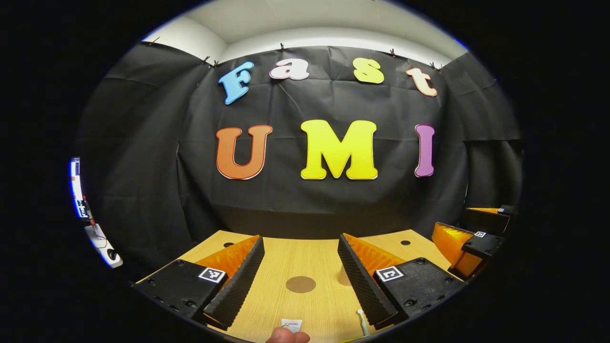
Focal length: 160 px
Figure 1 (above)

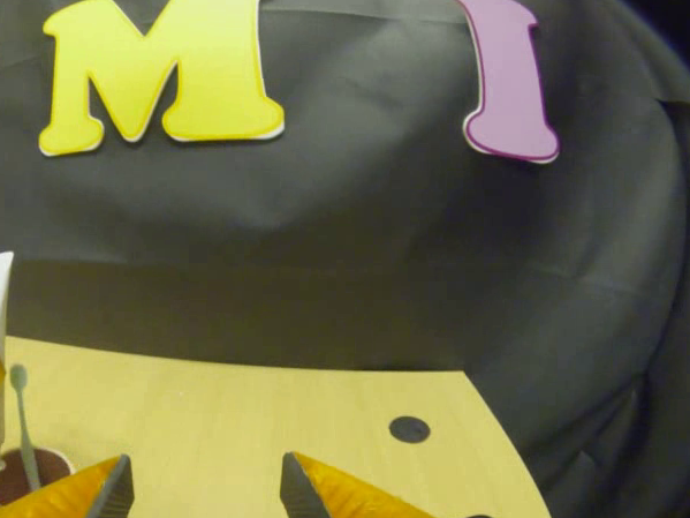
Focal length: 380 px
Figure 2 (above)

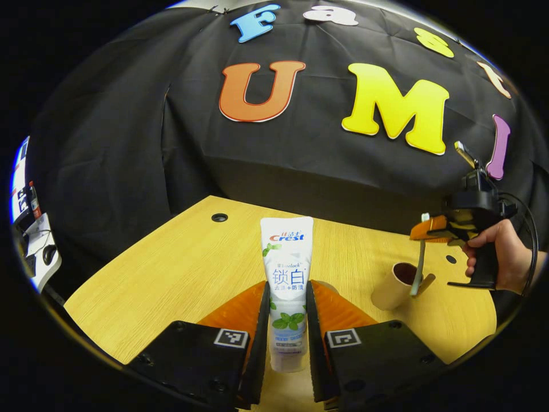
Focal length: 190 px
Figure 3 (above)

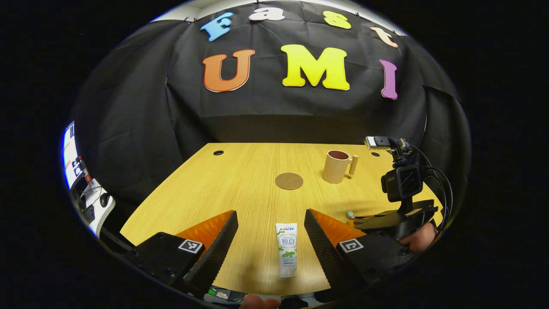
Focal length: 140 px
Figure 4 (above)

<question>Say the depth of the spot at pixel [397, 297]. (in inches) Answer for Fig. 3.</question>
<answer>~9.2 in</answer>
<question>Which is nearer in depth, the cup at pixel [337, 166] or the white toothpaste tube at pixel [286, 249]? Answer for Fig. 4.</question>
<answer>The white toothpaste tube</answer>
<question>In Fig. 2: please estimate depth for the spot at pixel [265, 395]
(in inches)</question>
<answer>~16.8 in</answer>
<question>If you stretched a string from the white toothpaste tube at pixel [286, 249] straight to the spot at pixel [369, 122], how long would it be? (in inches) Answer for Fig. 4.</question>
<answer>~30.4 in</answer>
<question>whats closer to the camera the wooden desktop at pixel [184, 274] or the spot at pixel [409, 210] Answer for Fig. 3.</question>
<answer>The wooden desktop at pixel [184, 274]</answer>
